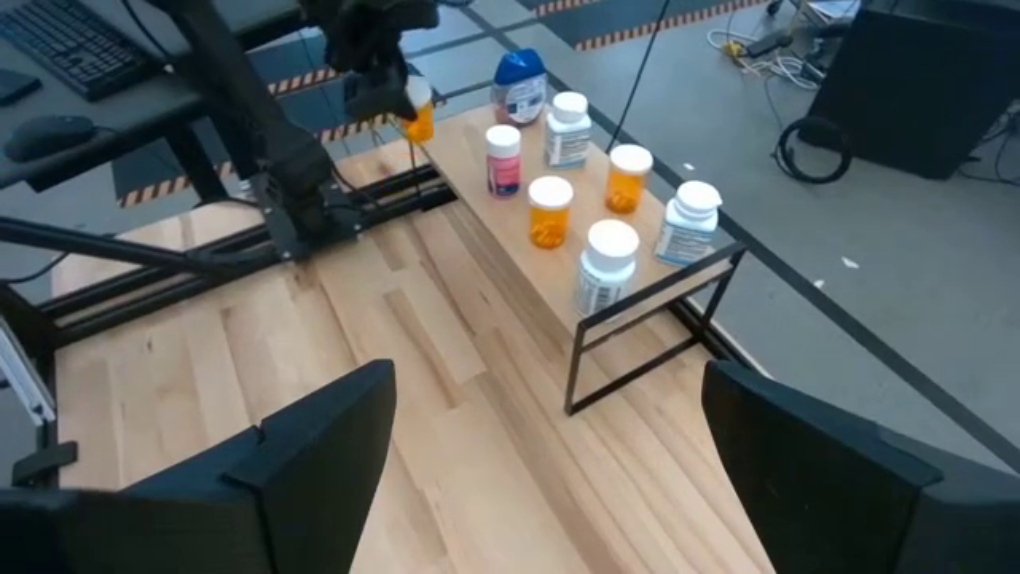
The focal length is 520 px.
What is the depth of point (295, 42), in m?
2.83
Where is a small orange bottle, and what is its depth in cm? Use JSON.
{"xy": [628, 157], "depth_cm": 56.2}
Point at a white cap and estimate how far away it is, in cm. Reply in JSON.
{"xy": [614, 239], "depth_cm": 44.3}
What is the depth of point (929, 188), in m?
2.10
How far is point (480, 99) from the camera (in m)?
2.54
